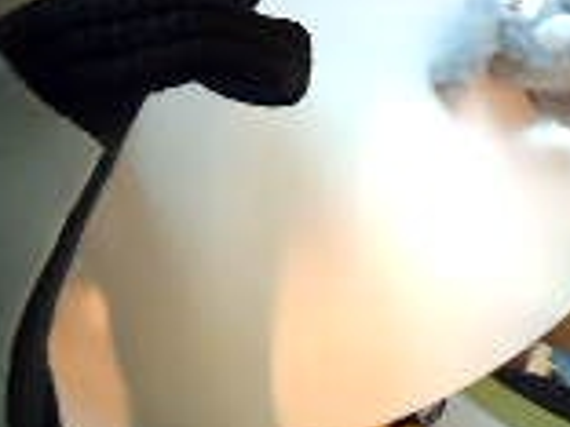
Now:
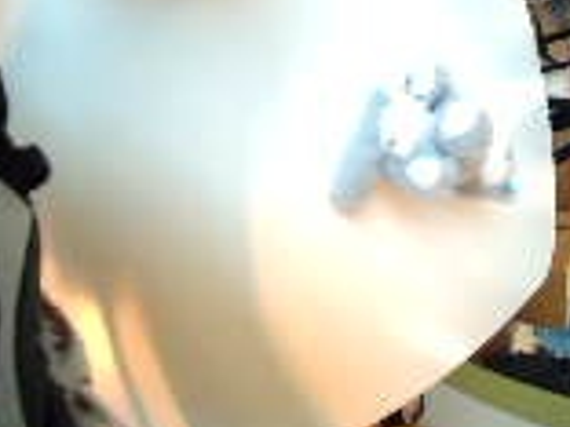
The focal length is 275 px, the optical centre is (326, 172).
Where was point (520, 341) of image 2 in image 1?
[537, 362]
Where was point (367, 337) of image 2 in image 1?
[455, 283]
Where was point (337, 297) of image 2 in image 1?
[435, 210]
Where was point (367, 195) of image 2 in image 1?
[478, 84]
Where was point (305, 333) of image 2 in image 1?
[386, 255]
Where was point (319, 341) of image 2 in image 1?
[402, 272]
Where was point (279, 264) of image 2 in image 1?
[371, 134]
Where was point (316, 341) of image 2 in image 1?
[397, 271]
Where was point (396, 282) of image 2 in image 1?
[497, 214]
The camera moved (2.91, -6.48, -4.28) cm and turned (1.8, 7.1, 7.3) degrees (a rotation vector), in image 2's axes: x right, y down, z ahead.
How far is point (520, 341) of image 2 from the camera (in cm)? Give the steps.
Match in image 1: (537, 362)
Lens distortion: too large to triangulate
Depth by eye ~ 145.6 cm
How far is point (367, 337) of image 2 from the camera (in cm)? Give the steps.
Match in image 1: (455, 283)
Lens distortion: too large to triangulate
Depth by eye ~ 17.9 cm
